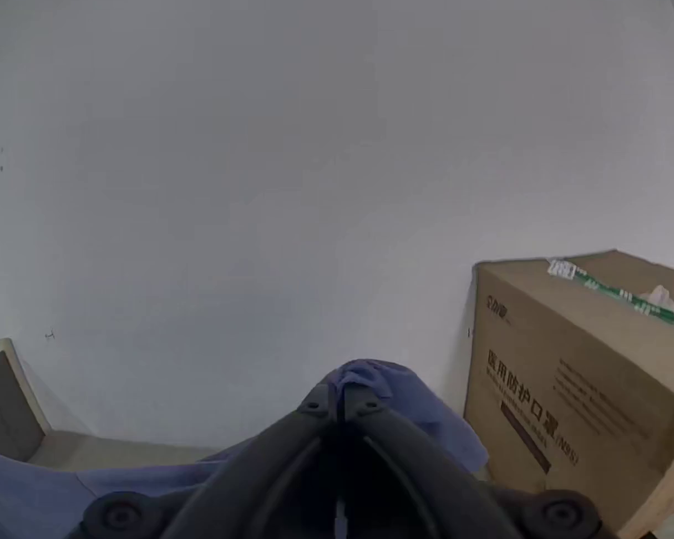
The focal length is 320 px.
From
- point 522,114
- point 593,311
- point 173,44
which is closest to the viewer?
point 593,311

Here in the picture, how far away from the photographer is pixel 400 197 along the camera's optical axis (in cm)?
67.6

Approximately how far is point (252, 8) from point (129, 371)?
99.1 centimetres

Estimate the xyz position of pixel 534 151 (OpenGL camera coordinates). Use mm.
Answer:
(502, 295, -661)

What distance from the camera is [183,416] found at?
2.593 feet

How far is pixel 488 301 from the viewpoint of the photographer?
0.694 m

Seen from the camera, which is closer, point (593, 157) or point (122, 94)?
point (122, 94)

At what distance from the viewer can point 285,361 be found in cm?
76.2

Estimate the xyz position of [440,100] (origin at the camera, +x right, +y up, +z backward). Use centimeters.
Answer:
(23.4, 37.9, -61.8)

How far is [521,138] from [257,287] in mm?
737

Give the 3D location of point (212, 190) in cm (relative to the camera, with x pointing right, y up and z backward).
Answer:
(-27.4, 17.2, -64.2)

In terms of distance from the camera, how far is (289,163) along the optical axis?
640 mm

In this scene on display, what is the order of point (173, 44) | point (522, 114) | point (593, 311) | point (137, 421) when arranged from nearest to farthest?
point (593, 311)
point (173, 44)
point (522, 114)
point (137, 421)

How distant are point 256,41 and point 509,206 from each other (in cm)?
71.1

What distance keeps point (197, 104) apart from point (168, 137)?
0.099 meters

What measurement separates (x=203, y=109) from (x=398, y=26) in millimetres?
477

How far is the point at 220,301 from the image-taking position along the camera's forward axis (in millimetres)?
711

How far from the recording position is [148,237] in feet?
2.156

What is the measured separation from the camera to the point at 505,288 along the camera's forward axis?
61.4 centimetres

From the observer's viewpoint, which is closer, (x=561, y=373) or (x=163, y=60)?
(x=561, y=373)

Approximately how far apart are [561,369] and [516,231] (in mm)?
403

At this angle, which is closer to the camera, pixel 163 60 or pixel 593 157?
pixel 163 60

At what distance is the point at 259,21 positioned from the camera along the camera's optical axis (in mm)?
543
